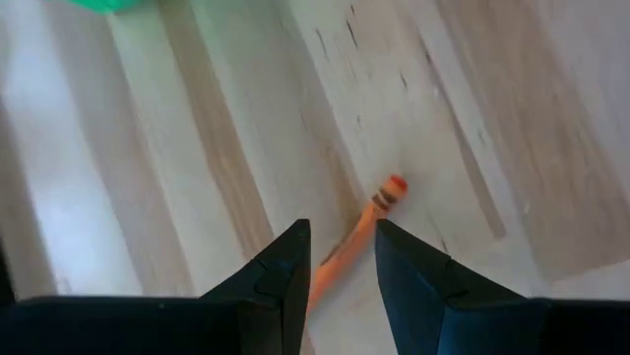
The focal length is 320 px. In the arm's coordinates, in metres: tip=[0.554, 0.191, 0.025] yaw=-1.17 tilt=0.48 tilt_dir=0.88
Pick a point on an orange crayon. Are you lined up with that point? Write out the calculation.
Orange crayon: at (379, 201)
Where the gripper would land: (355, 230)
Offset right in the image: about 0.010 m
Offset up in the image: about 0.012 m
Image right, in the arm's axes = (cos(yaw), sin(yaw)) = (cos(-1.17), sin(-1.17)) = (0.390, -0.921)
Image up, in the arm's axes = (-sin(yaw), cos(yaw)) = (0.921, 0.390)
Move = offset right * image right + offset up * image up = 0.010 * (0.390, -0.921) + 0.012 * (0.921, 0.390) = (0.015, -0.005) m
New position = tip + move = (0.554, 0.191) + (0.015, -0.005) = (0.569, 0.186) m
Length of the move = sqrt(0.015^2 + (-0.005)^2) = 0.016 m
Lined up (within 0.02 m)? 0.016 < 0.02, so yes
